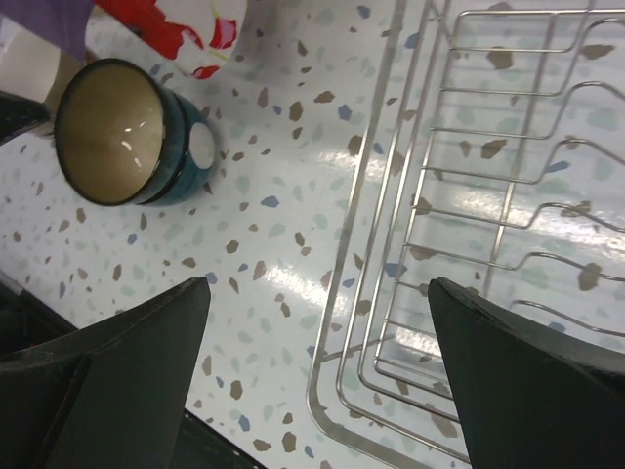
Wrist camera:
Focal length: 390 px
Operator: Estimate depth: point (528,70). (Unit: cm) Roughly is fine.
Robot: Somewhere near 28 centimeters.
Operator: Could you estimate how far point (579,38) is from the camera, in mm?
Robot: Point (579,38) sits about 272 millimeters away.
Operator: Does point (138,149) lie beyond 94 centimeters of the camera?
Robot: no
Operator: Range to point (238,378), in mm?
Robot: It's 374 millimeters away.
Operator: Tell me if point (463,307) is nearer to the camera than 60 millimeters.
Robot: no
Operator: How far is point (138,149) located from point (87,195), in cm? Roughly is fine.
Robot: roughly 8 centimeters
